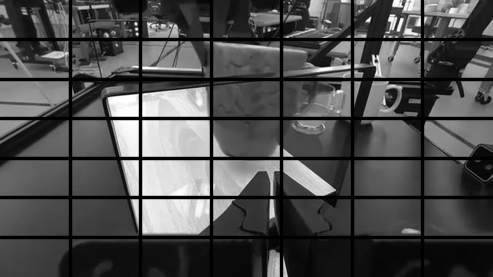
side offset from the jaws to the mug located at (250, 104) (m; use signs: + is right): -0.009
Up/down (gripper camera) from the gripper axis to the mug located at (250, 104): up
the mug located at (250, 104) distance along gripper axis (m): 0.119
